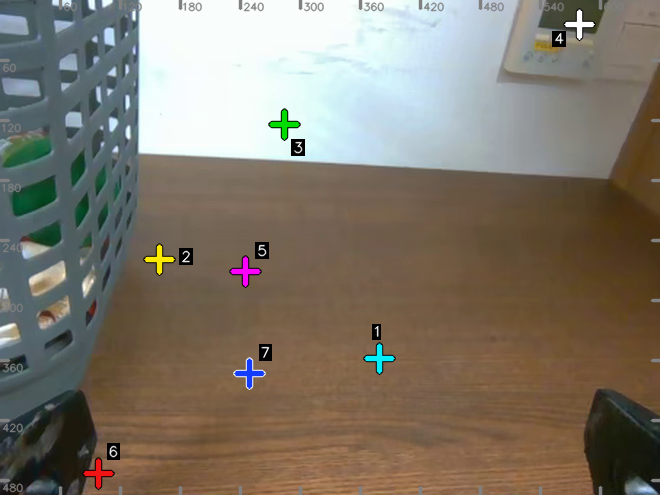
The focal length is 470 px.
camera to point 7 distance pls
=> 12.6 in
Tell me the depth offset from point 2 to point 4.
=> 5.9 in
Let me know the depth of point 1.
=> 13.5 in
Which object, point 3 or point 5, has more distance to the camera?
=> Point 3
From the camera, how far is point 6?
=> 10.0 in
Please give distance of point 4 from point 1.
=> 19.7 in
